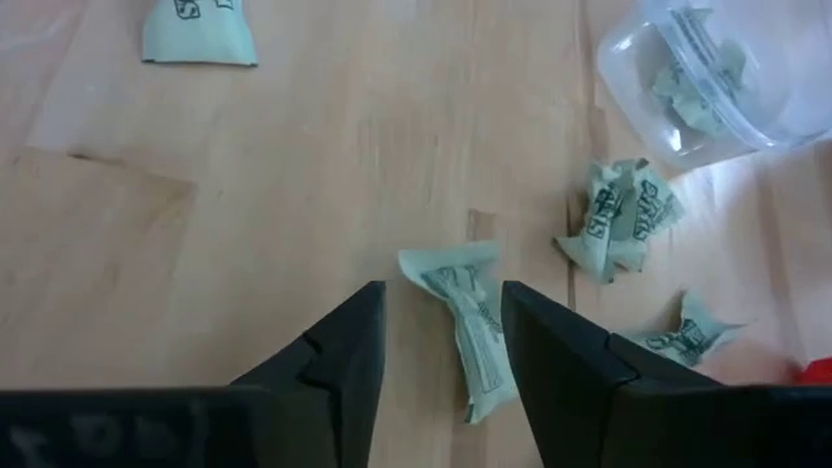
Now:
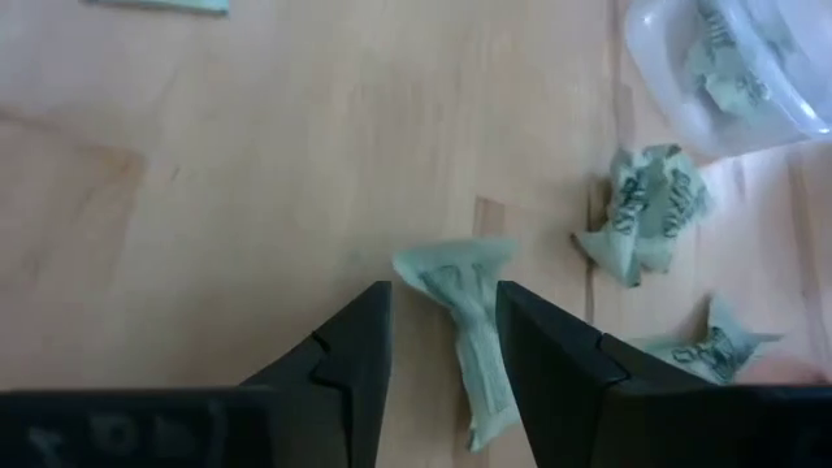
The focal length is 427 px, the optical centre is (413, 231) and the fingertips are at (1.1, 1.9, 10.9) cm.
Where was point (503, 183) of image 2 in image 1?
[492, 196]
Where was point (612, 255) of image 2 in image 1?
[589, 256]
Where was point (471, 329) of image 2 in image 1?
[466, 320]
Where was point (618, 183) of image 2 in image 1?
[593, 194]
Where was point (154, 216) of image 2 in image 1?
[202, 233]
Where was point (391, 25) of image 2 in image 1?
[390, 64]
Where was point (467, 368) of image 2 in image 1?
[464, 353]
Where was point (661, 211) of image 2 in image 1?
[632, 217]
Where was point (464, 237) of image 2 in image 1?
[458, 243]
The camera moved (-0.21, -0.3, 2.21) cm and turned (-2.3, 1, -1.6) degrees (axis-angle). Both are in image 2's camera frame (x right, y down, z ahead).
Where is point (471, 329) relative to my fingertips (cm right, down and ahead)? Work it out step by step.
In image 1: (466, 320)
Lens distortion: small
With the camera's turn undone = (466, 320) rotated by (2.3, -1, 1.6) degrees = (456, 303)
Shift in y = 303 − 329 = -26 px
Pixels from centre = 303 − 231 = 72 px
Depth = (focal length × move down − pixels from centre × move ahead) / shift = (427 × (-0.3) − 72 × 2.21) / (-26) = (-128.1 − 159.12) / (-26) = -287.22 / (-26) = 11.0 cm
Right of the camera = (x − centre x) × depth / focal length = (471 − 413) × 11.0 / 427 = 1.5 cm
Down from the camera = (y − centre y) × depth / focal length = (329 − 231) × 11.0 / 427 = 2.5 cm
Offset = (right, down, depth) − fingertips = (1.5, 2.5, 11.0) − (1.1, 1.9, 10.9) = (0.4, 0.6, 0.1) cm
If I closed now, would that point be between the fingertips? yes
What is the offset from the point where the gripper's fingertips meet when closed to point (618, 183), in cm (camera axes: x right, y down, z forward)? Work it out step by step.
In image 1: (593, 194)
Lens distortion: small
With the camera's turn undone = (593, 194) rotated by (2.3, -1, 1.6) degrees = (586, 182)
Shift in x = 586 − 618 = -32 px
Pixels from centre = 586 − 413 = 173 px
Depth = (focal length × move right − pixels from centre × move ahead) / shift = (427 × (-0.21) − 173 × 2.21) / (-32) = (-89.67 − 382.33) / (-32) = -472 / (-32) = 14.8 cm
Right of the camera = (x − centre x) × depth / focal length = (618 − 413) × 14.8 / 427 = 7.1 cm
Down from the camera = (y − centre y) × depth / focal length = (183 − 231) × 14.8 / 427 = -1.7 cm
Offset = (right, down, depth) − fingertips = (7.1, -1.7, 14.8) − (1.1, 1.9, 10.9) = (6.0, -3.6, 3.9) cm
If I closed now, would that point be between the fingertips? no
